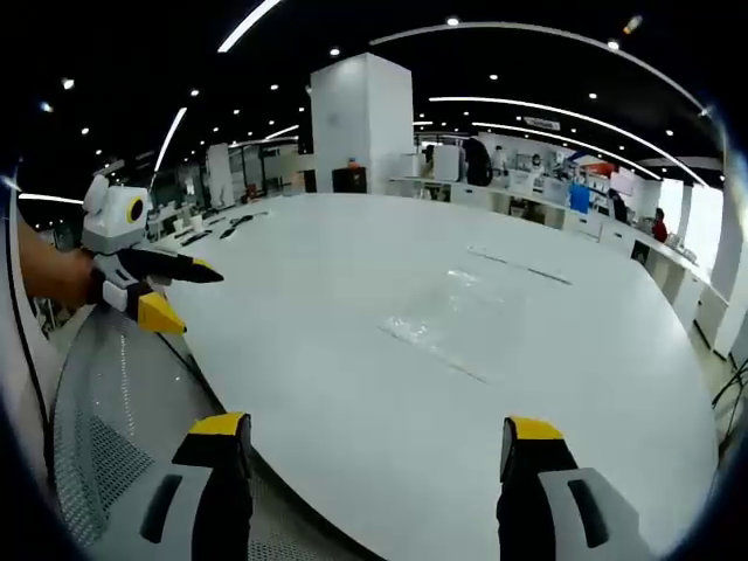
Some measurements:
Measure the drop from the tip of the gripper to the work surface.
0.09 m

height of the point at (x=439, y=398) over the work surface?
0.00 m

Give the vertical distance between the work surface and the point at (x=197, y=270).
0.12 m

